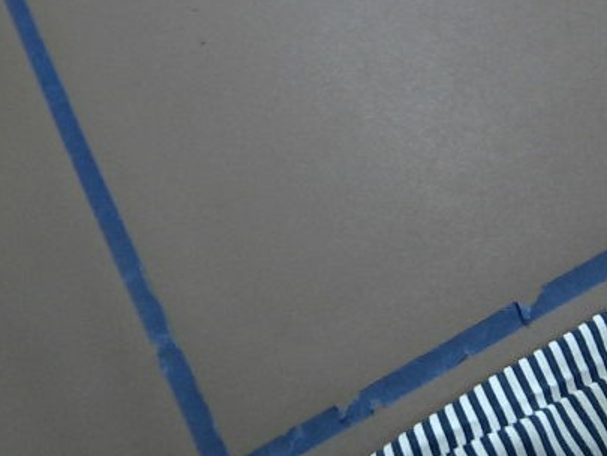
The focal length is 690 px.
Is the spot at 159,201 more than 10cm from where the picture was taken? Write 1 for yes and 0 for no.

1

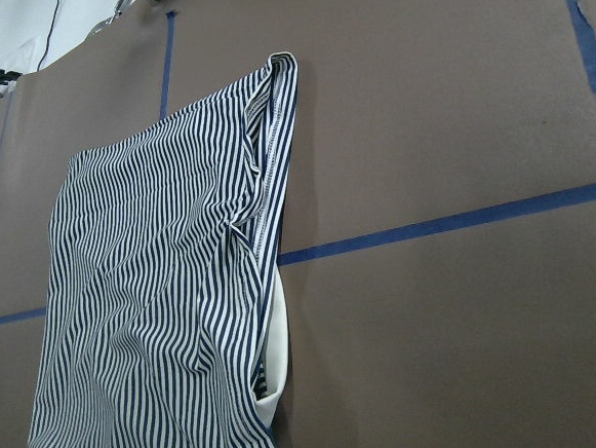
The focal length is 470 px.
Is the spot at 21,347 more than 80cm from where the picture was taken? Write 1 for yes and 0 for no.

0

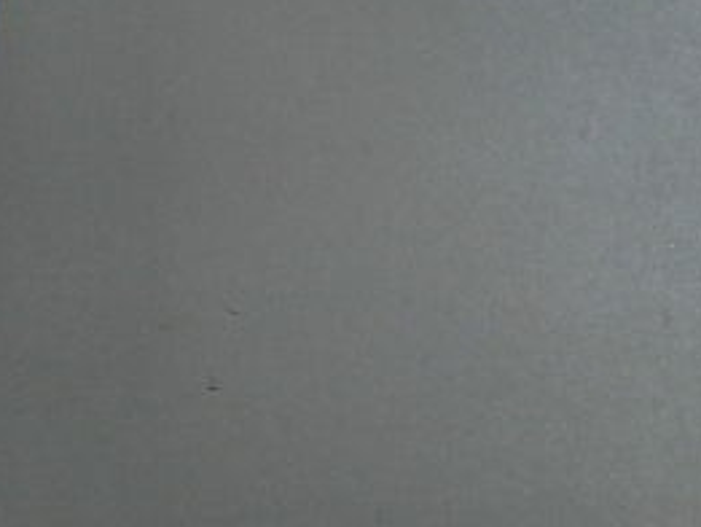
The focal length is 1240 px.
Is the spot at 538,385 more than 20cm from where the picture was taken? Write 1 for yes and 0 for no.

1

